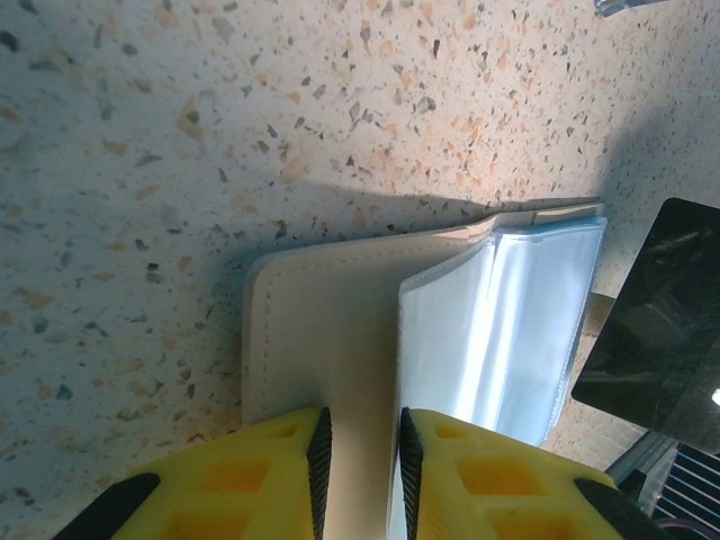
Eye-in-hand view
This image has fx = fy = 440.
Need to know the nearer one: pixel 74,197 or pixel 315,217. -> Pixel 74,197.
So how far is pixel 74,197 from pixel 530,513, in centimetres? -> 7.5 centimeters.
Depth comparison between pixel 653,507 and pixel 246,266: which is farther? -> Pixel 653,507.
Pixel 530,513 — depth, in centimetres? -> 5.5 centimeters.
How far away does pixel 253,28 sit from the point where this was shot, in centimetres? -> 7.0 centimeters.
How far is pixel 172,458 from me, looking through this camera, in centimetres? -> 6.7 centimeters.
